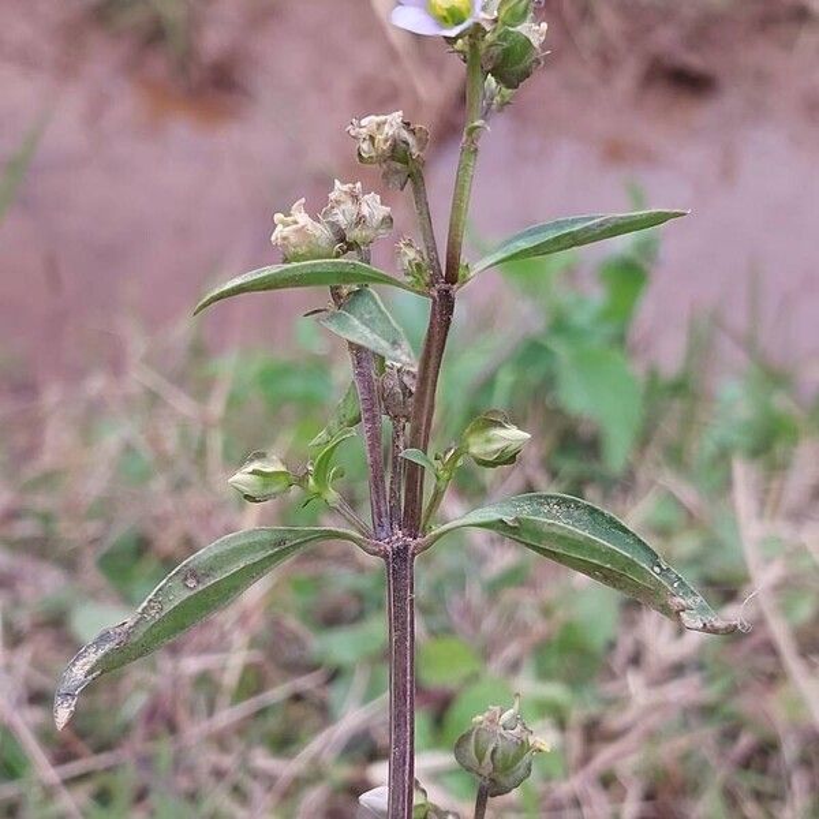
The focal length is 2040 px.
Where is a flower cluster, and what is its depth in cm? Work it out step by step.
Pixel: (332, 225)
Edges: (273, 243), (388, 208)
Size in pixels = sqrt((388 - 273)**2 + (243 - 208)**2) = 120 px
Physical size ~ 1.7 cm
Depth = focal length * physical size / size in pixels = 2040 * 1.7 / 120 = 28.9 cm
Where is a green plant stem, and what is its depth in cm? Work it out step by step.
Pixel: (444, 294)
Edges: (407, 531), (477, 44)
Size in pixels = sqrt((477 - 407)**2 + (531 - 44)**2) = 492 px
Physical size ~ 6.8 cm
Depth = focal length * physical size / size in pixels = 2040 * 6.8 / 492 = 28.2 cm
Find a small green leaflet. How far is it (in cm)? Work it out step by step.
Pixel: (186, 601)
Edges: (55, 696), (344, 530)
Size in pixels = sqrt((344 - 55)**2 + (696 - 530)**2) = 333 px
Physical size ~ 4.7 cm
Depth = focal length * physical size / size in pixels = 2040 * 4.7 / 333 = 28.8 cm
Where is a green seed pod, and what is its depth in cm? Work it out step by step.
Pixel: (498, 750)
Edges: (494, 795), (515, 698)
Size in pixels = sqrt((515 - 494)**2 + (795 - 698)**2) = 99 px
Physical size ~ 1.5 cm
Depth = focal length * physical size / size in pixels = 2040 * 1.5 / 99 = 30.9 cm
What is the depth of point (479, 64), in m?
0.281
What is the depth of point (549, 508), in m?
0.289
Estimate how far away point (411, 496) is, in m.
0.290
